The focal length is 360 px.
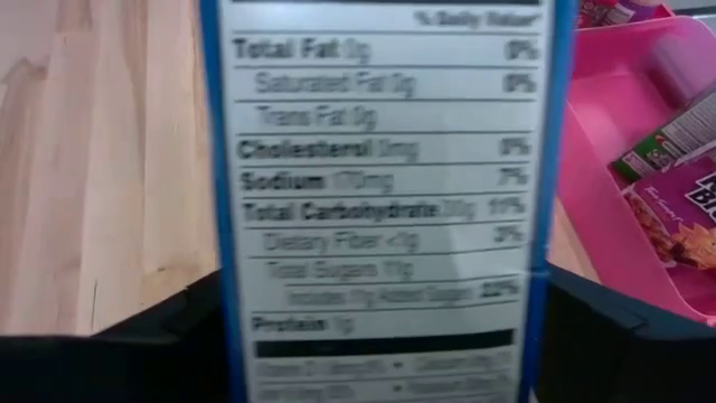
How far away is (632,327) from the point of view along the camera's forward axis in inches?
2.32

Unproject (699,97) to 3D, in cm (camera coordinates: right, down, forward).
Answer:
(25.3, -7.4, 26.5)

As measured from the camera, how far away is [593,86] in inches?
15.43

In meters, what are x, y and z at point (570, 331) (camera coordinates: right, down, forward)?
(0.043, 0.027, 0.072)

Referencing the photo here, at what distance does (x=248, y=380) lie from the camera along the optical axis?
6.2cm

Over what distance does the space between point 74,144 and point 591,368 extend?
39.2cm

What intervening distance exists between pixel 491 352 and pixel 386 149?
0.040 metres

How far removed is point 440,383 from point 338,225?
0.111ft

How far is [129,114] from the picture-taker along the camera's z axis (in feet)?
1.096

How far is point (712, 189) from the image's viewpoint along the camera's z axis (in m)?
0.238

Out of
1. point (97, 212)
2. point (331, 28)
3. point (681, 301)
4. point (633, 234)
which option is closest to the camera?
point (331, 28)

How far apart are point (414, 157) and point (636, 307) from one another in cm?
5.1

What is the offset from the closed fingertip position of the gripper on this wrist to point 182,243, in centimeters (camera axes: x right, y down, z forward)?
(-14.8, 1.7, 17.9)

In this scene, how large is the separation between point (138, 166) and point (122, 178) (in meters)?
0.016

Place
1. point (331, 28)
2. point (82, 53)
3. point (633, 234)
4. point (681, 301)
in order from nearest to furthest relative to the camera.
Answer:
point (331, 28) → point (681, 301) → point (633, 234) → point (82, 53)

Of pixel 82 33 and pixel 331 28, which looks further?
pixel 82 33

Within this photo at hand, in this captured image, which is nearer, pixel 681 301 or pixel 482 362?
pixel 482 362

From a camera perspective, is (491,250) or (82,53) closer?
(491,250)

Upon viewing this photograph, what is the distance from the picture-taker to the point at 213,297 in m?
0.071

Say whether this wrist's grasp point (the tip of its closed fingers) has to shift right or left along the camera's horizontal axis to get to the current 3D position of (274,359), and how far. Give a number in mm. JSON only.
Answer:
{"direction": "left", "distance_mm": 24}

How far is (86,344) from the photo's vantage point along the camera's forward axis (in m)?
0.040

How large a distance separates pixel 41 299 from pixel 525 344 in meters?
0.331

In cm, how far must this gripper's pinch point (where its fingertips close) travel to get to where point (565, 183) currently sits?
27.0

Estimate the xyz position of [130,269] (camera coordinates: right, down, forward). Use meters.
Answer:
(-0.173, 0.054, 0.277)

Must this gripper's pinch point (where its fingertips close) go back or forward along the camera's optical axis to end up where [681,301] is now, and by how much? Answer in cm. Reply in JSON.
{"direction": "forward", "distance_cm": 12.2}

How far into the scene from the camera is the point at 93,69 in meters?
0.352

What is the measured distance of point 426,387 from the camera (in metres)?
0.063
